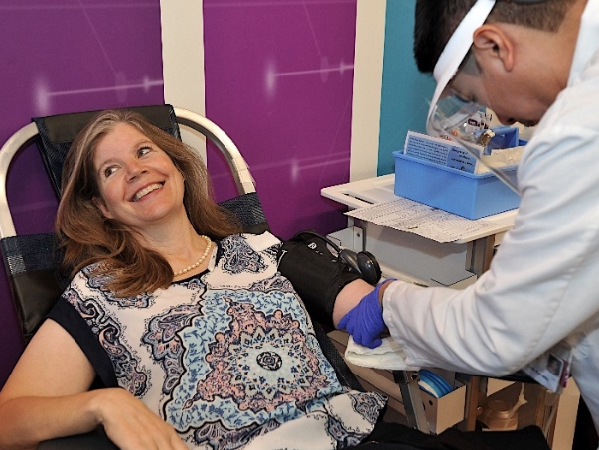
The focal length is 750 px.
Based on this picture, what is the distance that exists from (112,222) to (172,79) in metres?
0.52

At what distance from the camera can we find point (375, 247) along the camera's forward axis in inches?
92.8

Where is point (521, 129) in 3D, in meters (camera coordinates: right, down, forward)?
(0.82, -0.35, 2.75)

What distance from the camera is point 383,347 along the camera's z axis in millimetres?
1611

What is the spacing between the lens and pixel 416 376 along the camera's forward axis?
5.87 ft

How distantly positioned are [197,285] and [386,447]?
0.61m

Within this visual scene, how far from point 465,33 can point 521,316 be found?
0.46m

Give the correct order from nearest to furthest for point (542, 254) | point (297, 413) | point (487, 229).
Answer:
point (542, 254), point (297, 413), point (487, 229)

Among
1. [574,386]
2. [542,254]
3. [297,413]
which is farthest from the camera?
[574,386]

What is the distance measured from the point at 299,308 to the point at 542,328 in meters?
0.70

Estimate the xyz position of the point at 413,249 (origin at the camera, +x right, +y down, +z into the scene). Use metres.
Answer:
(0.34, 0.07, 2.22)

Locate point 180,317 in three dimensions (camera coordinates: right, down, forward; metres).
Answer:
(-0.26, 0.20, 1.62)

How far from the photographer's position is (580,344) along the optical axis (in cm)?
139

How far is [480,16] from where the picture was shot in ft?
3.87

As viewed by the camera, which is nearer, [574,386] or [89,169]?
[89,169]

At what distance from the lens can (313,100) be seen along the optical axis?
243 centimetres

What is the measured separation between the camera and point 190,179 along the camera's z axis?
1.95m

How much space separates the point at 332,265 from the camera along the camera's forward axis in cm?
184

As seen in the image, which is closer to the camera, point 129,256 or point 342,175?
point 129,256

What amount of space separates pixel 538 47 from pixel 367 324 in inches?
26.1

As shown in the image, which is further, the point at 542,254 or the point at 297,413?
the point at 297,413

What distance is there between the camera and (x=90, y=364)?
1.54m

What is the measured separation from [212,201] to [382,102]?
2.87 ft
